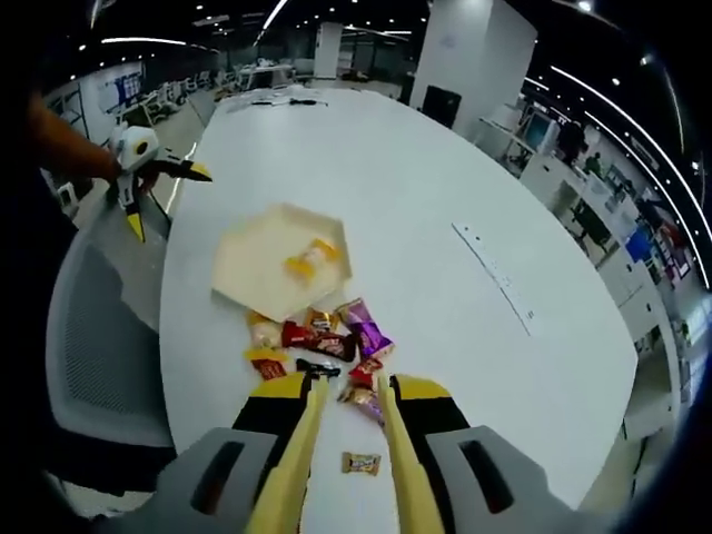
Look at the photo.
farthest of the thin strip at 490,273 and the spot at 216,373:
The thin strip at 490,273.
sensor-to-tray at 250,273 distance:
33.2 centimetres.
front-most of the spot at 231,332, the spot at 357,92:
The spot at 231,332.
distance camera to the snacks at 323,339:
28.0 centimetres.
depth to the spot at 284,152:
58.7 centimetres.
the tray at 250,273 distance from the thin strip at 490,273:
43.0 centimetres.
